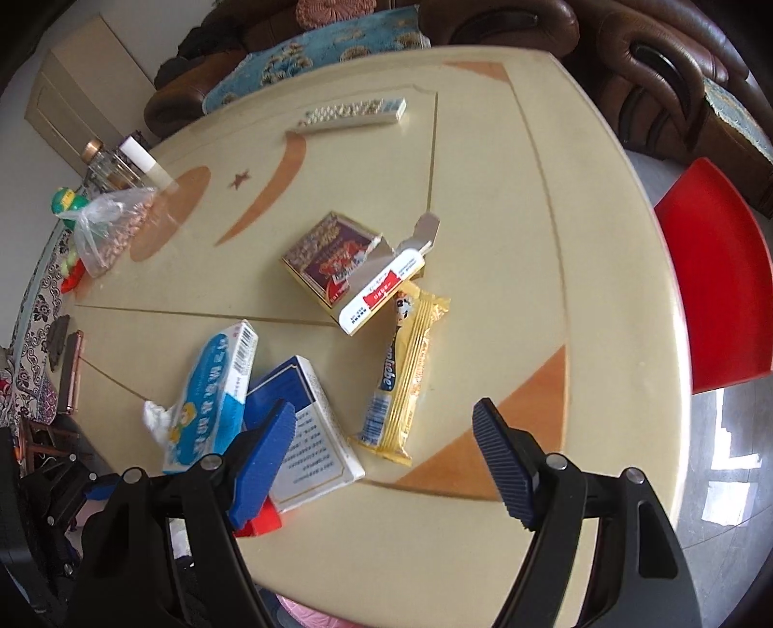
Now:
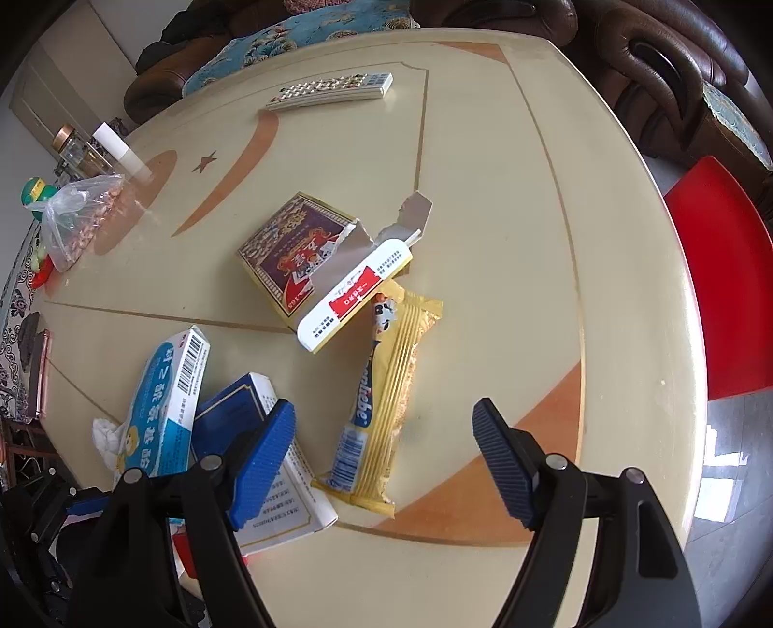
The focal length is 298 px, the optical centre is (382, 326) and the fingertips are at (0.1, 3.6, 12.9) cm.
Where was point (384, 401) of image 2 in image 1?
[403, 373]
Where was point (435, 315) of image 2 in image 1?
[444, 308]
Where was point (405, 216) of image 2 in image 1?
[419, 231]
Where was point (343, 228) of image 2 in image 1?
[371, 241]
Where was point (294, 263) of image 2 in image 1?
[333, 268]
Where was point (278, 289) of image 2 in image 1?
[321, 288]
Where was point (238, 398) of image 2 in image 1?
[285, 376]
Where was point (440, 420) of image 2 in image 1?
[448, 391]
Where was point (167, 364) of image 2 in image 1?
[222, 351]
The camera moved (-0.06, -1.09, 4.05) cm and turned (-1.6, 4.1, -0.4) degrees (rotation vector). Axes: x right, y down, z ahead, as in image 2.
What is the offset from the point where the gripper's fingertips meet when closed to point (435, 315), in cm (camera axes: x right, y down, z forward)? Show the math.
Same point in image 1: (444, 308)
Lens distortion: small
With the camera's turn undone = (444, 308) rotated by (1.6, -4.1, 0.4) degrees = (422, 300)
Shift in y = 300 - 315 = -15 px
Pixels from centre = 300 - 326 = -26 px
Depth = (focal length * move down - pixels from centre * move ahead) / shift = (298 * (-1.09) - (-26) * 4.05) / (-15) = (-324.82 - (-105.3)) / (-15) = -219.52 / (-15) = 14.6 cm
Right of the camera = (x - centre x) * depth / focal length = (435 - 382) * 14.6 / 298 = 2.6 cm
Down from the camera = (y - centre y) * depth / focal length = (315 - 326) * 14.6 / 298 = -0.5 cm
Offset = (right, down, depth) - fingertips = (2.6, -0.5, 14.6) - (0.1, 3.6, 12.9) = (2.5, -4.1, 1.7) cm
Is that point where the fingertips would close? no
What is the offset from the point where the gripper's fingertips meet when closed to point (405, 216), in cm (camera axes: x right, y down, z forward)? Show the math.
Same point in image 1: (419, 231)
Lens distortion: small
With the camera's turn undone = (419, 231) rotated by (1.6, -4.1, 0.4) degrees = (398, 223)
Shift in x = 398 - 405 = -7 px, too small to triangulate
Estimated depth ≈ 15.3 cm
Right of the camera ≈ 1.2 cm
Down from the camera ≈ -6.0 cm
Offset = (right, down, depth) - fingertips = (1.2, -6.0, 15.3) - (0.1, 3.6, 12.9) = (1.1, -9.6, 2.4) cm
Is that point where the fingertips would close? no
